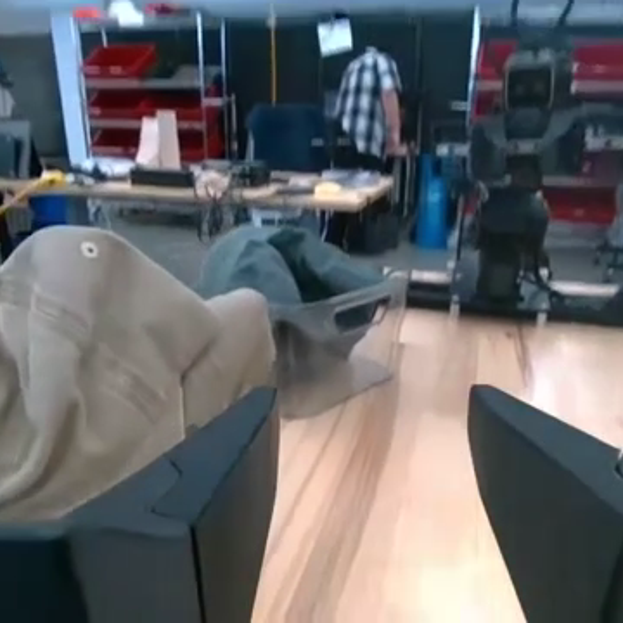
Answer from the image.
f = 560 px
The distance from the fingertips to the cloth located at 35,383 is 19.2 cm.
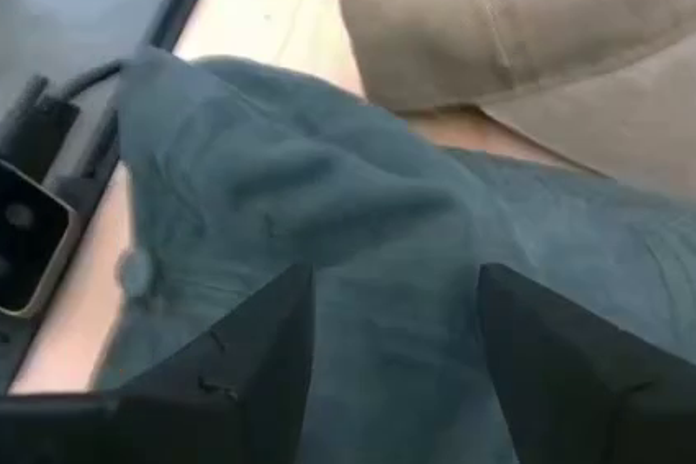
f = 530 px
The distance from the fingertips to the cloth located at 284,174 is 4.2 cm.
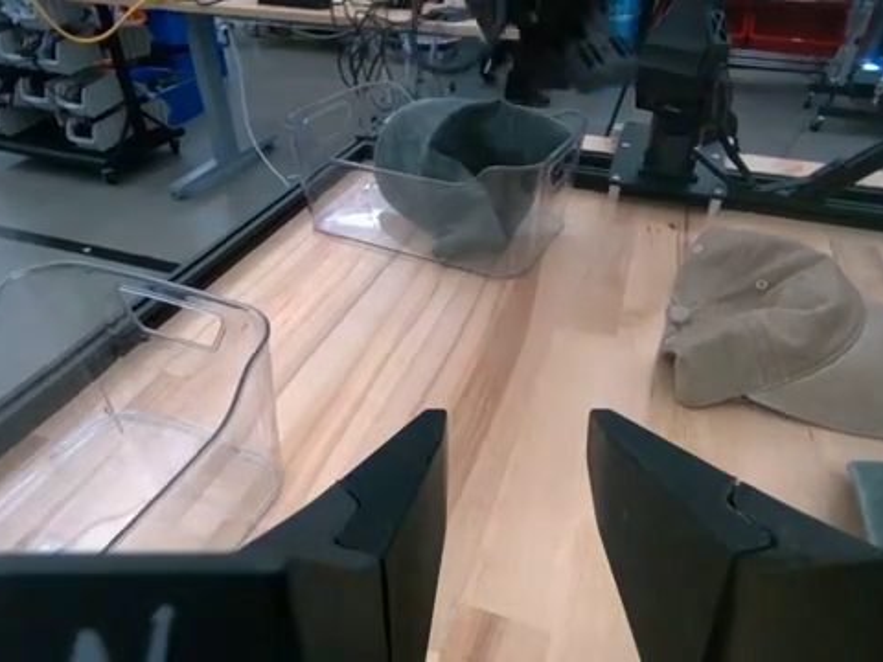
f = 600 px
The distance from the fingertips to the tan hat is 33.1 cm.
